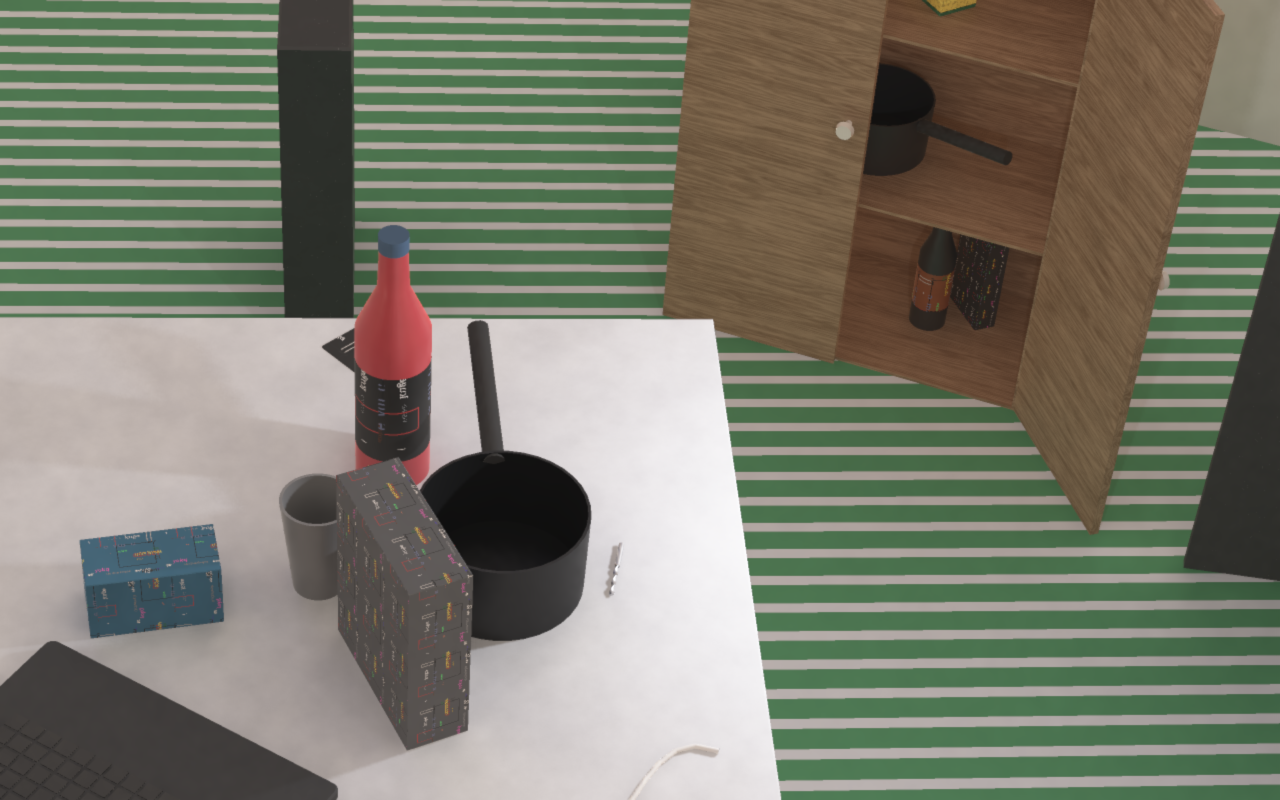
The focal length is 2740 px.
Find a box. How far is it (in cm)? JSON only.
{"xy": [152, 580], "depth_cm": 256.8}
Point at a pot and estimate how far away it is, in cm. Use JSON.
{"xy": [511, 522], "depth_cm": 274.9}
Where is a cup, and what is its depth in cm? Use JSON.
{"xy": [311, 534], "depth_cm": 258.4}
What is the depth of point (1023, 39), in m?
3.978
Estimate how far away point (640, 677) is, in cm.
260.8
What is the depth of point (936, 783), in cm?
372.5
